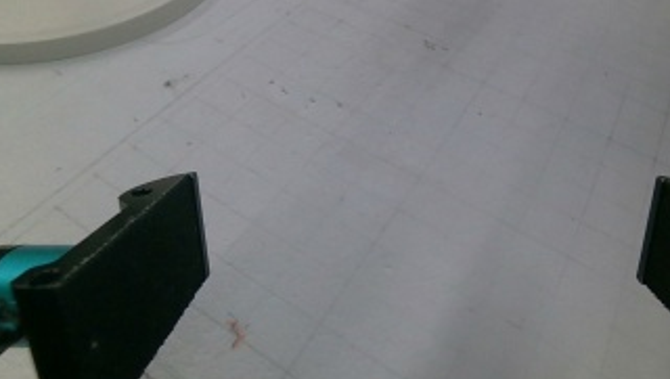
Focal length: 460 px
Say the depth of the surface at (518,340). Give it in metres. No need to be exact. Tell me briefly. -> The surface at (518,340) sits 0.16 m from the camera.
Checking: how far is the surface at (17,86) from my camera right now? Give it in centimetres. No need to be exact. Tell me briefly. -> From the lens, the surface at (17,86) is about 24 cm away.
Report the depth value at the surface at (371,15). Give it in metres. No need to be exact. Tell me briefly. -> Along the camera's viewing axis, the surface at (371,15) is 0.28 m out.
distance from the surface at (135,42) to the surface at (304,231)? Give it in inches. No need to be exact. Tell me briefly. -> The surface at (135,42) and the surface at (304,231) sit about 6 in from each other.
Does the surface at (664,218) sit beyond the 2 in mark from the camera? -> Yes
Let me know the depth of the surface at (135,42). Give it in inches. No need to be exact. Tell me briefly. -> The surface at (135,42) is at a depth of 10 in.
